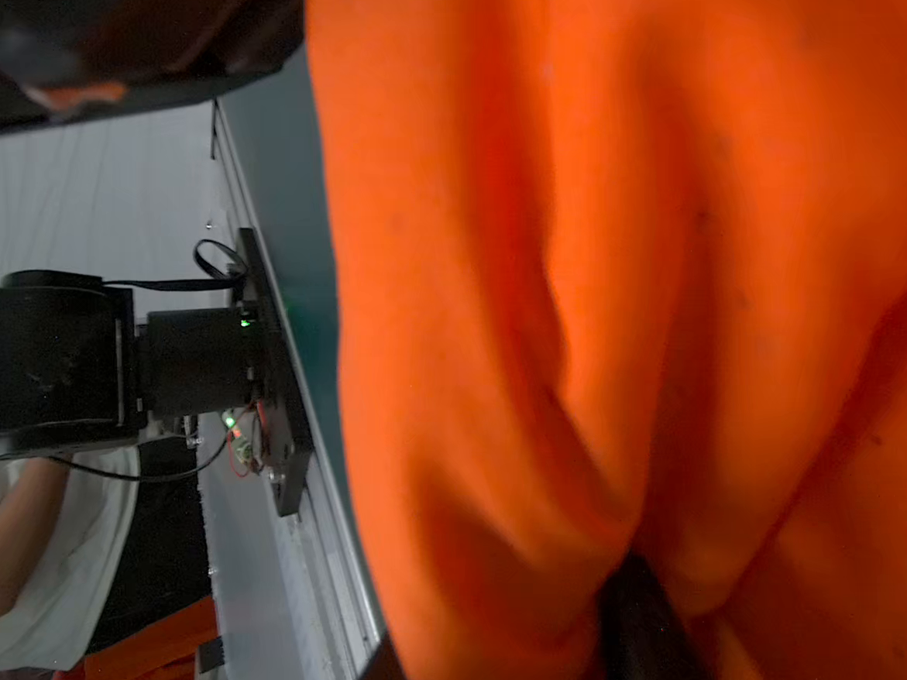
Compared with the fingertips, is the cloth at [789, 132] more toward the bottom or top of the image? top
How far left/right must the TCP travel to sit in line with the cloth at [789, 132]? 0.027 metres to the right
